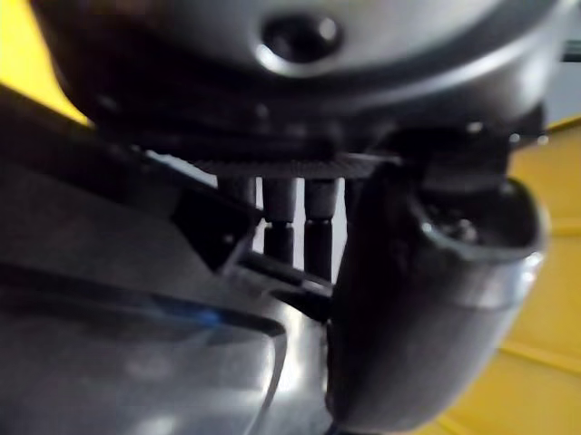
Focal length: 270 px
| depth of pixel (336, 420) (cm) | 6.9 |
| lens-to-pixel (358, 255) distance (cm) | 5.4 |
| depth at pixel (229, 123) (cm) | 4.7 |
